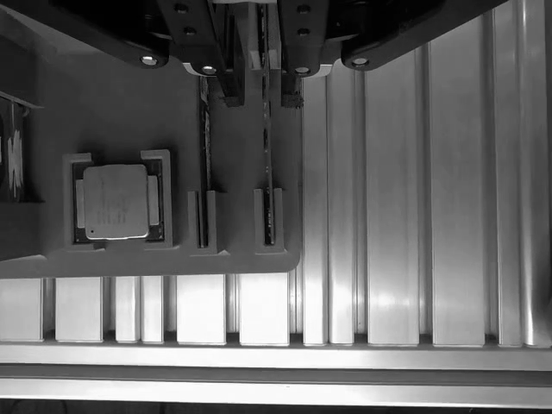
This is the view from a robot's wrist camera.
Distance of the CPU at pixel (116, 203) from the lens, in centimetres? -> 19.4
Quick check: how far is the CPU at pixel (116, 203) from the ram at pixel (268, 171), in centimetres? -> 9.0
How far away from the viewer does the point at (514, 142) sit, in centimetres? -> 20.6
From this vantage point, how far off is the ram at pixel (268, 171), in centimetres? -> 18.9
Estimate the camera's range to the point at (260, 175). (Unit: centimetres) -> 20.5
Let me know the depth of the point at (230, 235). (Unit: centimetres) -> 20.6
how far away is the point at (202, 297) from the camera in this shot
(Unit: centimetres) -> 21.3
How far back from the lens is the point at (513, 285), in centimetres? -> 20.5
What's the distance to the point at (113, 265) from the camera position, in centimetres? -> 20.9
